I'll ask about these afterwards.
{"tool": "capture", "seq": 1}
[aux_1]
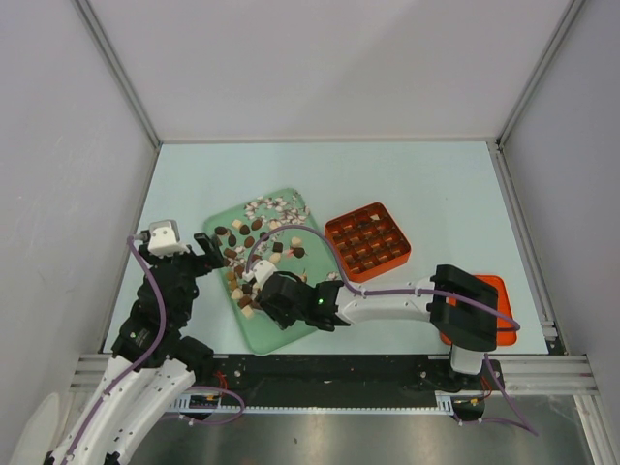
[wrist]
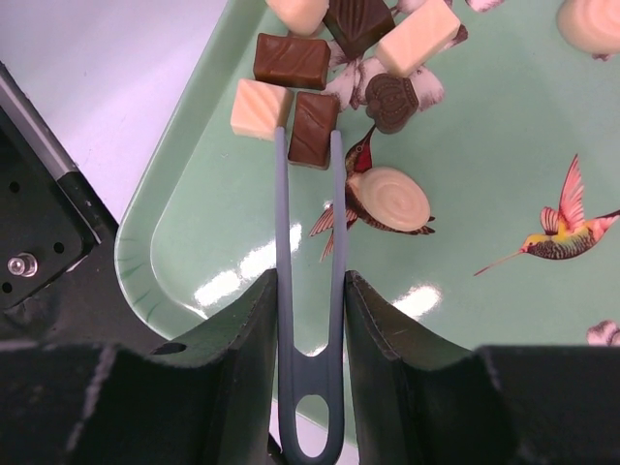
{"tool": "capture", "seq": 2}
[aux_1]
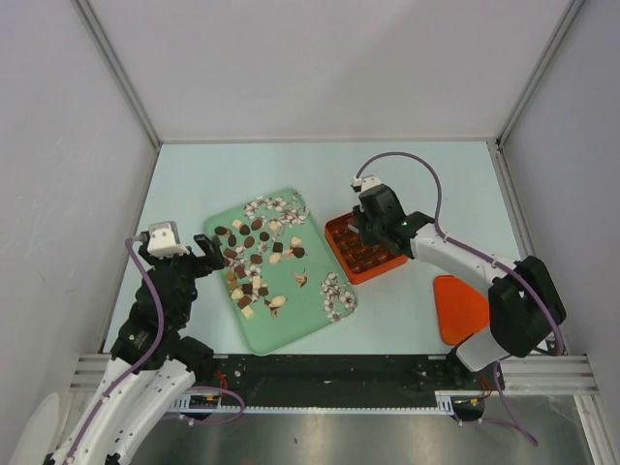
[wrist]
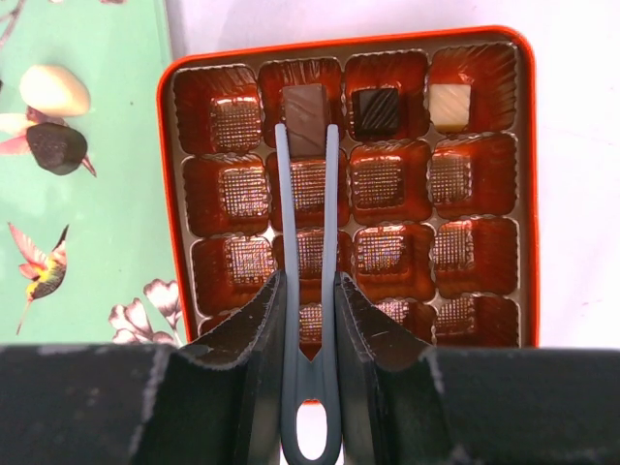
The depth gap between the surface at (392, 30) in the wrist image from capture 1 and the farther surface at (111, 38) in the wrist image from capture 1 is 2.8 cm.
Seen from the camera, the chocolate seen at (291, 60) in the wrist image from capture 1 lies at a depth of 17.5 cm.
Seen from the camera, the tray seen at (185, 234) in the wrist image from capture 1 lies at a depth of 20.5 cm.
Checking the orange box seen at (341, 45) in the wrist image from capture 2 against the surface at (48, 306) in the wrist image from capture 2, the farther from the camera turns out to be the surface at (48, 306) in the wrist image from capture 2.
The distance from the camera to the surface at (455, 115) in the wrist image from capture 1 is 18.5 cm.
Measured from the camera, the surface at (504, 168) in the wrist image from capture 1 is 18.7 cm away.
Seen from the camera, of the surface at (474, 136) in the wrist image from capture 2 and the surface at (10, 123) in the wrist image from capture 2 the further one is the surface at (10, 123) in the wrist image from capture 2.
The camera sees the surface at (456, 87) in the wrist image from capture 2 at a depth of 19.3 cm.
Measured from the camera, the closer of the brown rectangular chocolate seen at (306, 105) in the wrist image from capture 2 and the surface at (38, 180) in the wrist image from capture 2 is the brown rectangular chocolate seen at (306, 105) in the wrist image from capture 2.
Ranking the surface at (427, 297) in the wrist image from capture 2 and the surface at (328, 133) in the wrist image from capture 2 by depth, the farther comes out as the surface at (427, 297) in the wrist image from capture 2.
